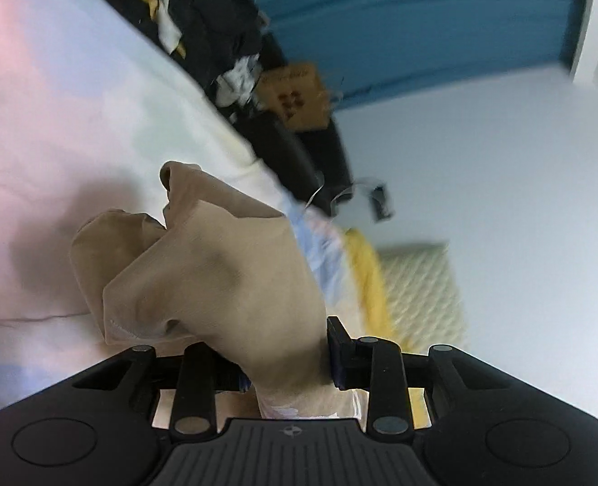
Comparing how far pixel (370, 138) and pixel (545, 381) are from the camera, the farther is pixel (370, 138).
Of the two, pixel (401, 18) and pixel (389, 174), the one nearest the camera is pixel (401, 18).
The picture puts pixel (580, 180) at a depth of 1.160 metres.
